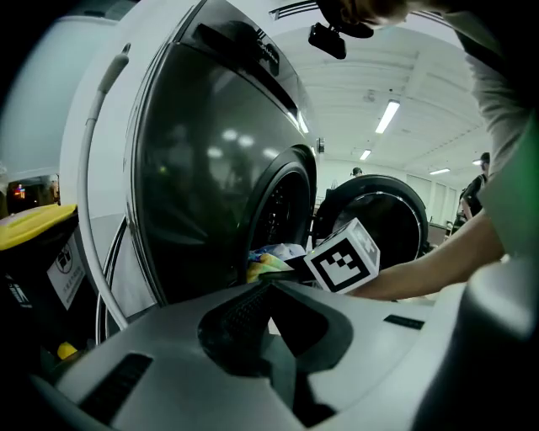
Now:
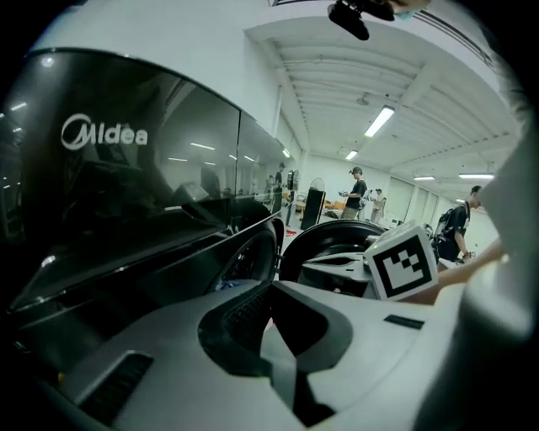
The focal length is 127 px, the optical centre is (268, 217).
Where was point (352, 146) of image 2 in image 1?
[365, 146]
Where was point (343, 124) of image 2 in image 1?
[353, 124]
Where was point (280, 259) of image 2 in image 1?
[313, 221]
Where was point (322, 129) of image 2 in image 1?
[334, 131]
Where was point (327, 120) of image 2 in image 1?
[338, 122]
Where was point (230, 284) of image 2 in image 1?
[266, 248]
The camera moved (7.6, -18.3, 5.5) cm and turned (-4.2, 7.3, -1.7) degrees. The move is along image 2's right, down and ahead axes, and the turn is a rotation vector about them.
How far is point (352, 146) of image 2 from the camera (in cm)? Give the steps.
In image 1: (365, 146)
Lens distortion: too large to triangulate
Depth ≈ 389.4 cm
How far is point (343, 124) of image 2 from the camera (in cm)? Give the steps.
In image 1: (353, 124)
Lens distortion: too large to triangulate
Depth ≈ 263.2 cm
